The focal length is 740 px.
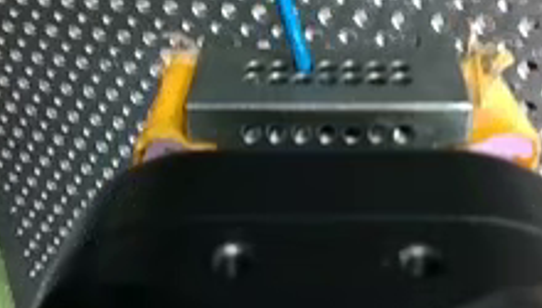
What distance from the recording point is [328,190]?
8.4cm

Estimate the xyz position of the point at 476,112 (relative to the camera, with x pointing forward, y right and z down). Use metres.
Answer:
(0.117, 0.033, -0.007)

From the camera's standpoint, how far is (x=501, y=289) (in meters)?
0.070

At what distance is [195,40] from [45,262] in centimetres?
27.5

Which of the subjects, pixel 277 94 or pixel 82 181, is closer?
pixel 277 94

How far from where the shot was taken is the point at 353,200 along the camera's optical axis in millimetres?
82

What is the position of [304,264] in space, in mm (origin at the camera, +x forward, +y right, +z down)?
(74, 3, 11)

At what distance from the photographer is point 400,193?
0.083 m

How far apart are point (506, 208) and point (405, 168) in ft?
0.041

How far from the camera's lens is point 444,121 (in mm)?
110

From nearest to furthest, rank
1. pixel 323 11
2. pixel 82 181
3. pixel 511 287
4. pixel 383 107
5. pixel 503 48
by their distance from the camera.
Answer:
pixel 511 287 < pixel 383 107 < pixel 503 48 < pixel 323 11 < pixel 82 181

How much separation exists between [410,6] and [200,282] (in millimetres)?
292

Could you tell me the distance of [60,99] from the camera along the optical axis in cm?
50.8

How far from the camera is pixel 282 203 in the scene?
3.23 inches

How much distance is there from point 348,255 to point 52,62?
45.1 centimetres

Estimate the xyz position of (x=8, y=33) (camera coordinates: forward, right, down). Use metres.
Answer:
(0.502, -0.176, -0.081)

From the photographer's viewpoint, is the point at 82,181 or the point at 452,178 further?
the point at 82,181

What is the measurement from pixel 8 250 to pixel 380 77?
56.5cm

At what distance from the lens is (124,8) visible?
0.439 meters

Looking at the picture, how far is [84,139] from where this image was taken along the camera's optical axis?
51.1cm

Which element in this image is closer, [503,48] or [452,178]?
[452,178]

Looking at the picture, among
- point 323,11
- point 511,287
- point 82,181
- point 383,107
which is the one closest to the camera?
point 511,287
